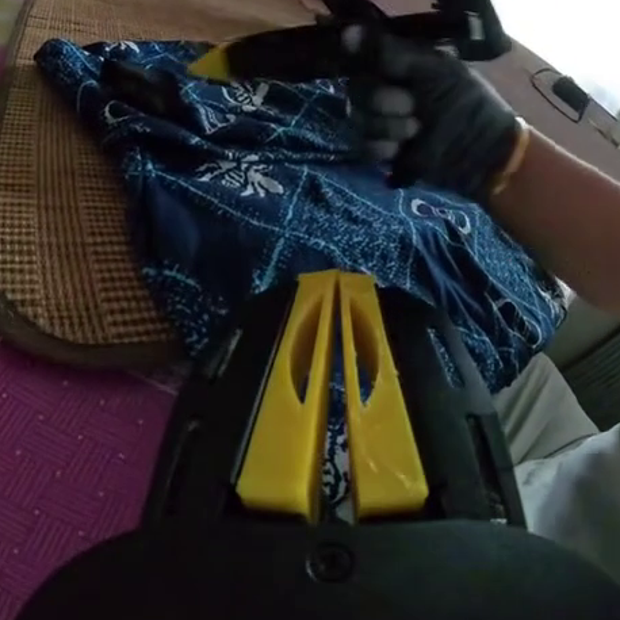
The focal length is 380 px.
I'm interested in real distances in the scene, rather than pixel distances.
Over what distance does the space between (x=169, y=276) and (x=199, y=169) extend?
0.147 m

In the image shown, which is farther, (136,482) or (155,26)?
(155,26)

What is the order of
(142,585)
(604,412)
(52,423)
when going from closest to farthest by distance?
1. (142,585)
2. (52,423)
3. (604,412)

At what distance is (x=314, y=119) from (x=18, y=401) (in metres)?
0.465

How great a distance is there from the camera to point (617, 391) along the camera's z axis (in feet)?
4.059

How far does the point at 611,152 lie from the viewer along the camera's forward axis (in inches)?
47.97

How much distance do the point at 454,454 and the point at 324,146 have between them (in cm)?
45.2

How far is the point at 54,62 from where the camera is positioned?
0.297 metres

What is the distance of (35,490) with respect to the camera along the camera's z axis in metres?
0.171

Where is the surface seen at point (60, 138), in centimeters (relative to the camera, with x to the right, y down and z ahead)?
(-23.5, -14.9, 28.9)

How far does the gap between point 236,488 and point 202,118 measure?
1.195 feet

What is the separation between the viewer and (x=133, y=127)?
0.282 m

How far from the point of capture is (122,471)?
0.205 meters

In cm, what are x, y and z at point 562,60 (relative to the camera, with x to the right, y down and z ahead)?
(122.8, -120.8, 134.3)

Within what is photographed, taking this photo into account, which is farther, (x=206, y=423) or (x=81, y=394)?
(x=81, y=394)

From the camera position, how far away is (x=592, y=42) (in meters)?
1.204

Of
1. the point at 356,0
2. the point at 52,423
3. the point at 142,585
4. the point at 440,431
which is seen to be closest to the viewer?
the point at 142,585

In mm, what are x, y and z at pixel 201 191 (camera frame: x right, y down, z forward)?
(-95, -100, 312)

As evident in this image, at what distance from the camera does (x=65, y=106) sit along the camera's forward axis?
315 mm

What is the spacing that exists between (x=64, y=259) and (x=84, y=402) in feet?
0.319

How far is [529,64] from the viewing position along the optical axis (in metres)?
1.410

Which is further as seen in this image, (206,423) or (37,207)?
(37,207)

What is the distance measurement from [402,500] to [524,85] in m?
1.980
